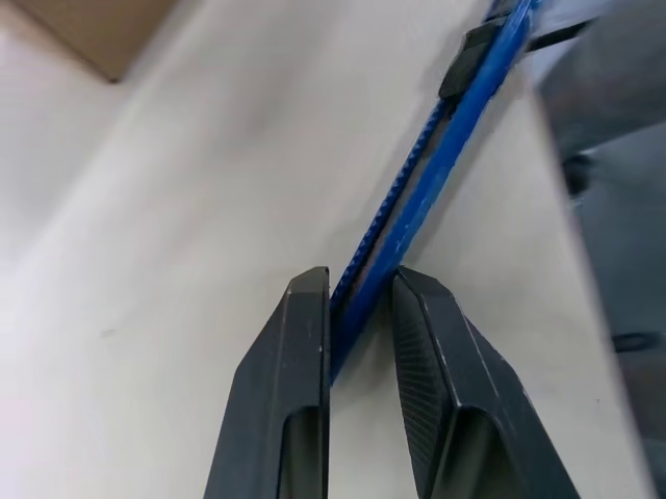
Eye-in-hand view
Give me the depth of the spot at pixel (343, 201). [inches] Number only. 4.0
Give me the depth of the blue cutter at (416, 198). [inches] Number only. 3.7
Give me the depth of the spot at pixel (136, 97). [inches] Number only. 5.5
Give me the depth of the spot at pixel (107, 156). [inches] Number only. 5.4
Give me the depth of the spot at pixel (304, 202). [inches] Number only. 4.2
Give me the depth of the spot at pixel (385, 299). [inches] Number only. 3.8
